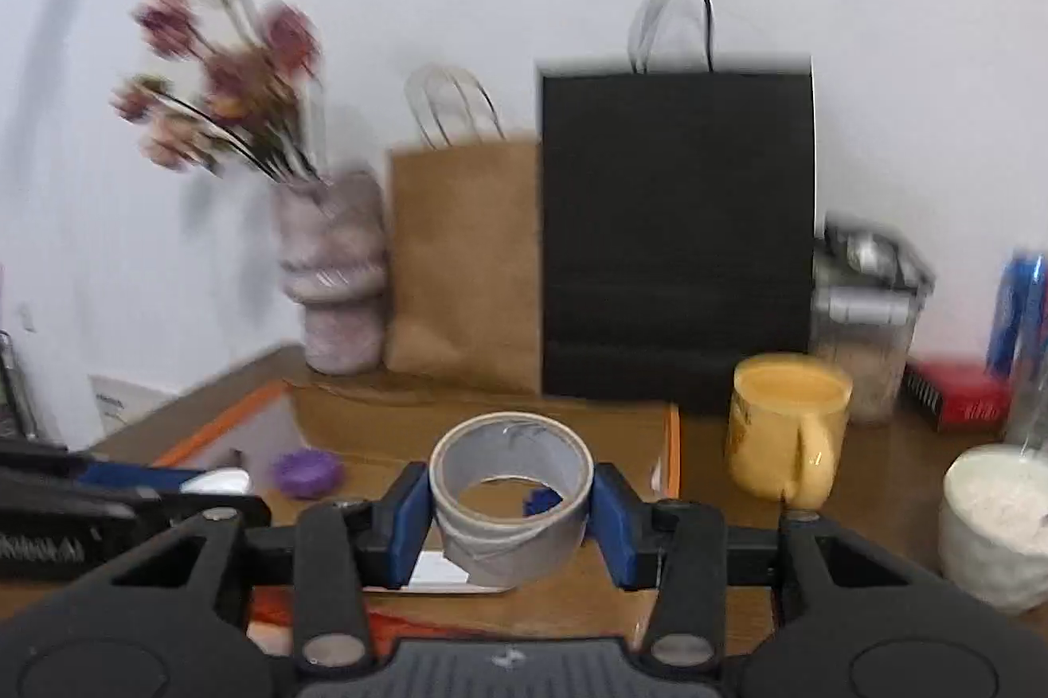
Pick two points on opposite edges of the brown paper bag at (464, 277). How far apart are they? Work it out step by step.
Physical size ≈ 31.7 cm
Endpoints: (462, 384), (468, 104)
Size in the image = √((468 − 462)² + (384 − 104)²) = 280 px
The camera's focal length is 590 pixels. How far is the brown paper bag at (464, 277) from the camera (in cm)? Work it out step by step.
Depth = focal length × physical size ÷ size in the image = 590 × 31.7 ÷ 280 = 66.8 cm
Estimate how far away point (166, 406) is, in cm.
61.2
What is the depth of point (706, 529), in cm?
8.8
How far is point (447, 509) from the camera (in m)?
0.12
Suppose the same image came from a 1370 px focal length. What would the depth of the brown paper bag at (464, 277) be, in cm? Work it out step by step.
Depth = focal length × physical size ÷ size in the image = 1370 × 31.7 ÷ 280 = 155.1 cm
